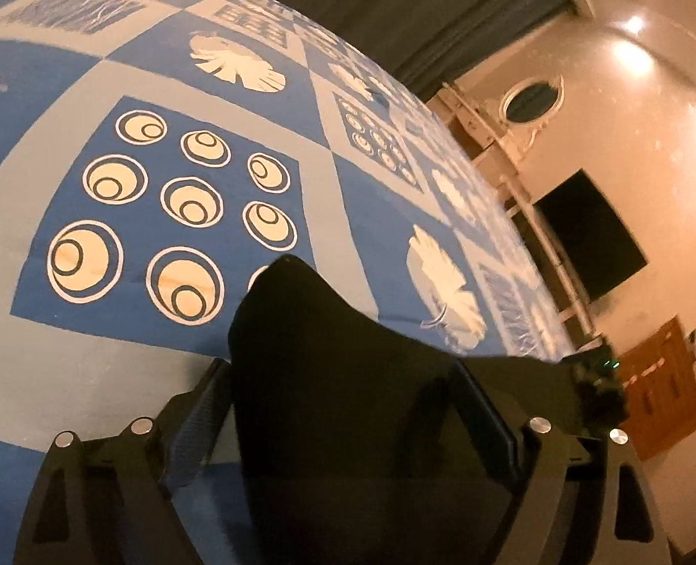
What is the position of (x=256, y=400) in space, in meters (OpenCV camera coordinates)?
(-0.032, 0.042, 0.100)

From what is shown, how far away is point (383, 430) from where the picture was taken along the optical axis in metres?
0.100

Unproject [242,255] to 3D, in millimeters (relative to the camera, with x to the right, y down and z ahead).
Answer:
(-56, -14, 155)

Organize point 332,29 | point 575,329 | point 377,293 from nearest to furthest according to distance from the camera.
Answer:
point 377,293
point 575,329
point 332,29

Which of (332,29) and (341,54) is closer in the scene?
(341,54)

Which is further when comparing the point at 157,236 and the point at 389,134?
the point at 389,134

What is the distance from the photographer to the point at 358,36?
2.131 metres

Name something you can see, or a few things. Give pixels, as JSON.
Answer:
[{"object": "blue patterned bedspread", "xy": [63, 356]}, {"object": "black fabric pants", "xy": [340, 371]}]

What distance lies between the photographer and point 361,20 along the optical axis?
199.6 cm

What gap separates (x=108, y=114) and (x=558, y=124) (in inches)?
121.27

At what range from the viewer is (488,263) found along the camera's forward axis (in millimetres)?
495

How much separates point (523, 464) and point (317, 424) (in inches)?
2.59

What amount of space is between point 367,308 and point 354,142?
25.2 cm

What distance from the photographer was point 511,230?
97.2cm

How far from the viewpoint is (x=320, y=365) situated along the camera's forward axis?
10.7cm

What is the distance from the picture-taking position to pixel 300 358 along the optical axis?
106mm

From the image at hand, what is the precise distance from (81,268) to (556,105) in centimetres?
327.7

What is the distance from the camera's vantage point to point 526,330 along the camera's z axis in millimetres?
471
